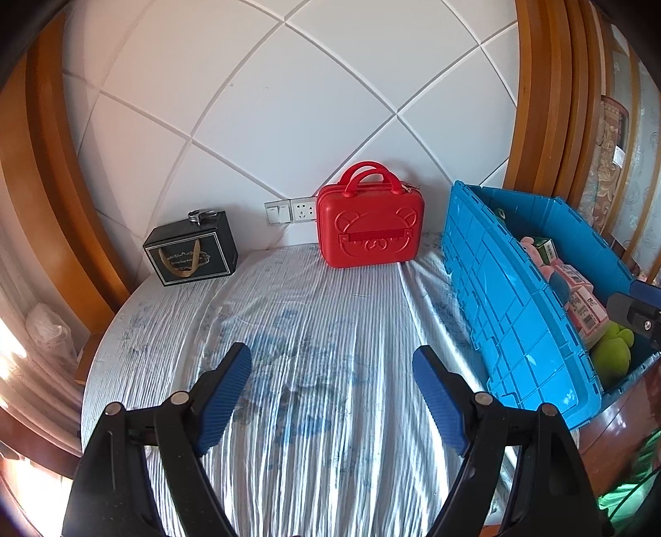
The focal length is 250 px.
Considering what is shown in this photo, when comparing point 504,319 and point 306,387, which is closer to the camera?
point 504,319

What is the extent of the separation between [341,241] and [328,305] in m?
0.17

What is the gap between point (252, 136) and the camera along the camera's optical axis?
0.60 m

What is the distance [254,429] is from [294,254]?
557 millimetres

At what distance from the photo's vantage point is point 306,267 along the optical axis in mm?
782

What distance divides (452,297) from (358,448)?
1.541ft

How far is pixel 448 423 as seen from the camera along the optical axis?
73 millimetres

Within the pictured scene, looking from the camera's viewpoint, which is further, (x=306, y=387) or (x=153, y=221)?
(x=153, y=221)

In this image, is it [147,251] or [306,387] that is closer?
[306,387]

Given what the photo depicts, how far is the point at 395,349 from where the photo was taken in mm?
558

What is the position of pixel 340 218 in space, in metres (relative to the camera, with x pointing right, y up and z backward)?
(0.027, 0.155, -0.633)

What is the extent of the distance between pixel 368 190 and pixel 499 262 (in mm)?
390

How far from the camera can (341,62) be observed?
0.49m

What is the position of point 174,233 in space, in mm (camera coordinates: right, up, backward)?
(-469, 139, -656)

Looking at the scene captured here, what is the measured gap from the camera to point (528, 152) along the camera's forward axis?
57.6 centimetres

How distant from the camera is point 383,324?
612 millimetres

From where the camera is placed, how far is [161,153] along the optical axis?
0.56 m
